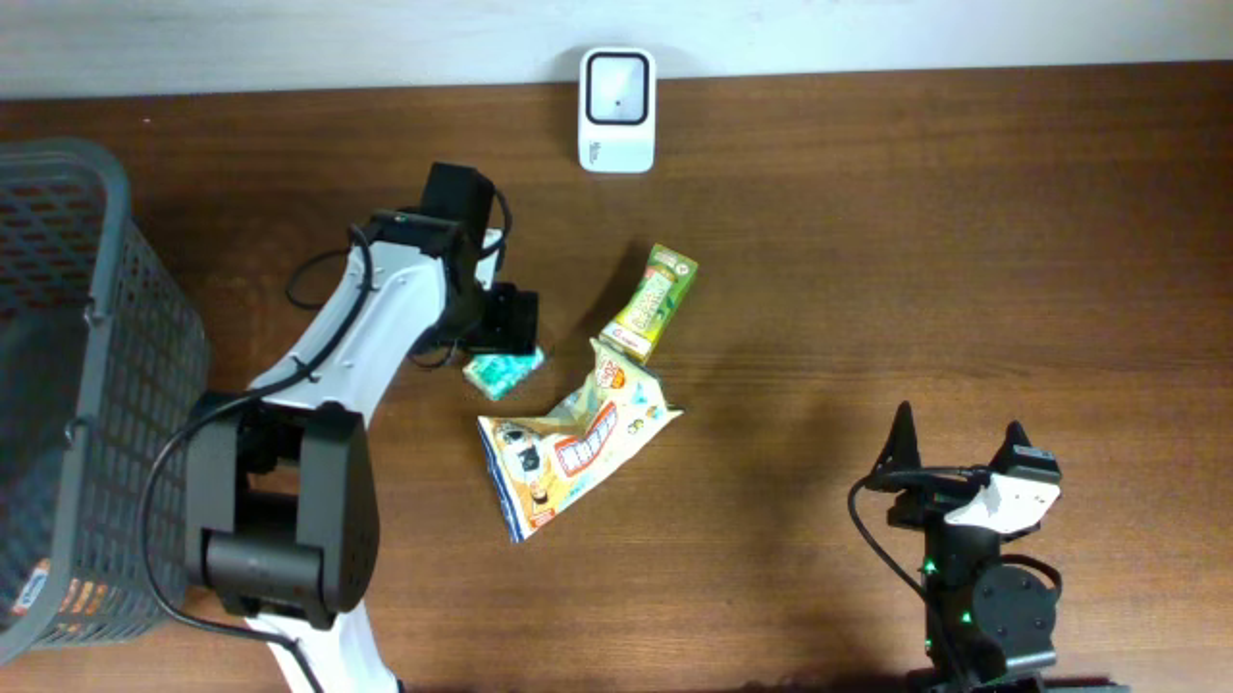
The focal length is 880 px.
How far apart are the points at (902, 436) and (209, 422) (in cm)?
52.0
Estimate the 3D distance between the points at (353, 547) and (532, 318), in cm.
37.6
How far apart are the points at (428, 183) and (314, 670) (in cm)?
38.0
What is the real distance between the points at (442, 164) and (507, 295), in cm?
14.8
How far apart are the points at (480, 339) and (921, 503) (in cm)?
40.7
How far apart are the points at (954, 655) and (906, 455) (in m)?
0.153
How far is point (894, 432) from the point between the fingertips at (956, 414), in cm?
5.8
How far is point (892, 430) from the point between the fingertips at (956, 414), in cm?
5.9
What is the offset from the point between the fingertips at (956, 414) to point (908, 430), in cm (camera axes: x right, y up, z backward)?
-5.3, -1.0, 3.4
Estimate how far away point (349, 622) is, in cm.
57.7
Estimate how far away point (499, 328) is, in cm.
81.7
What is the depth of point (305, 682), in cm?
58.6
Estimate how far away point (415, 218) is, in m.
0.656
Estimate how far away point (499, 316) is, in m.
0.821
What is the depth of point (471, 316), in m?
0.770
